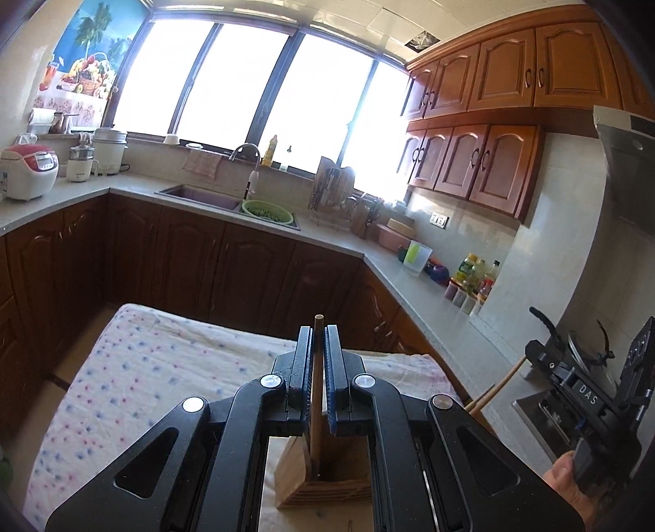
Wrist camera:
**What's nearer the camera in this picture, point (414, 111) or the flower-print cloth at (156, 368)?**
The flower-print cloth at (156, 368)

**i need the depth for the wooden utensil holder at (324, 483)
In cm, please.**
16.8 cm

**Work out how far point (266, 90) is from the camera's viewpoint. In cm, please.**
149.1 cm

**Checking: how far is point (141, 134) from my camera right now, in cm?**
138.4 cm

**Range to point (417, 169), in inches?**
56.0 in

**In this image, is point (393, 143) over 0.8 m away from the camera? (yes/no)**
Yes

